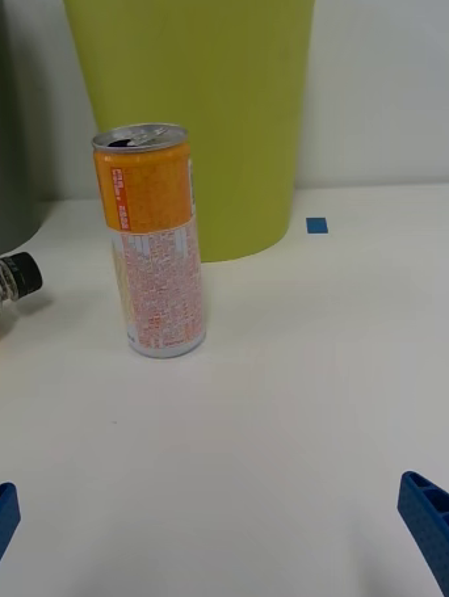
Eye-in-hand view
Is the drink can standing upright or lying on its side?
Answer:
The drink can is standing upright.
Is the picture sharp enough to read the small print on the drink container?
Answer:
No, the image is too soft to read the small print.
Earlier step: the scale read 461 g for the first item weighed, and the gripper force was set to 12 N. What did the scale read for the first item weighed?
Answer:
461 g
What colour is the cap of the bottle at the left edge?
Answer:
The bottle's cap is black.
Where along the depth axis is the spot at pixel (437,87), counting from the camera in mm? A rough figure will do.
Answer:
540 millimeters
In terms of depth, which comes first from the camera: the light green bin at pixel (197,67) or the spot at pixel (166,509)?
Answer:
The spot at pixel (166,509)
